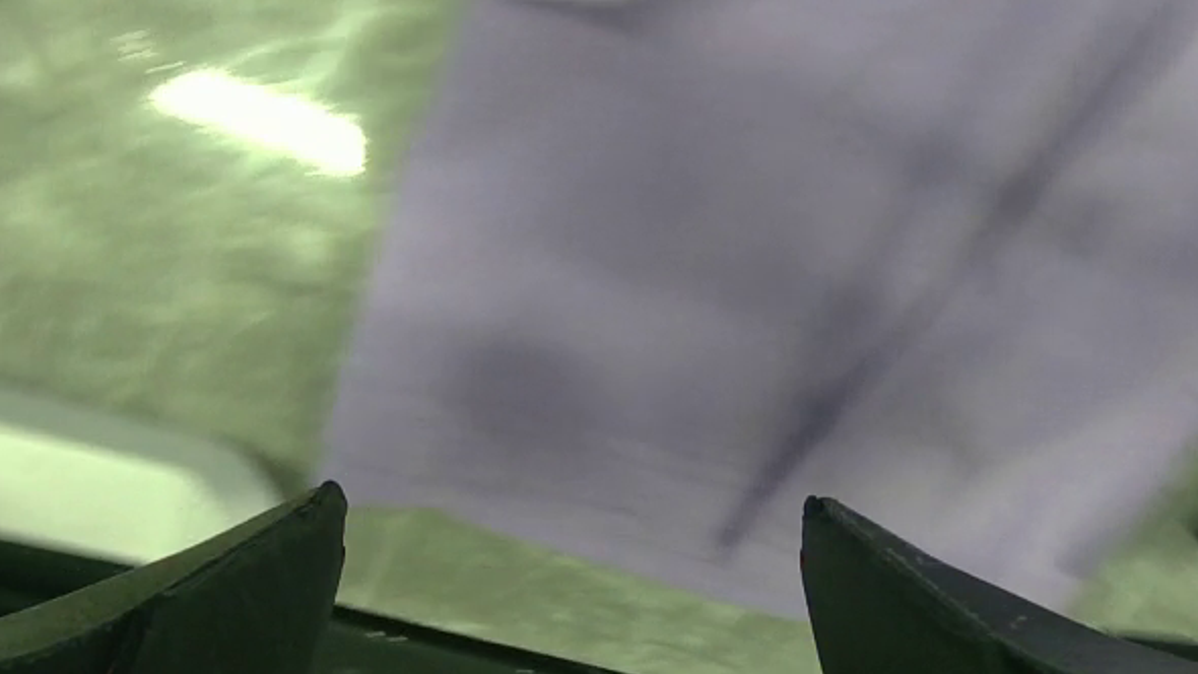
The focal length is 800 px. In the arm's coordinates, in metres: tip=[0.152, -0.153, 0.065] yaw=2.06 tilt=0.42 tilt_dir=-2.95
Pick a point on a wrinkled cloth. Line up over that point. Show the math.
Wrinkled cloth: at (863, 216)
Spot straight below the gripper: (551, 377)
Offset right in the picture ≈ 0.074 m
Offset up in the picture ≈ 0.041 m
Picture right, in the arm's axes = (cos(yaw), sin(yaw)) = (cos(2.06), sin(2.06)) = (-0.470, 0.883)
Picture up, in the arm's axes = (-sin(yaw), cos(yaw)) = (-0.883, -0.470)
Move = offset right × picture right + offset up × picture up = 0.074 × (-0.470, 0.883) + 0.041 × (-0.883, -0.470) = (-0.071, 0.046) m
Target = tip + move = (0.152, -0.153) + (-0.071, 0.046) = (0.081, -0.107) m
Distance to move = √((-0.071)² + 0.046²) = 0.085 m
Lined up already (within 0.02 m)? 0.085 ≥ 0.02, so no
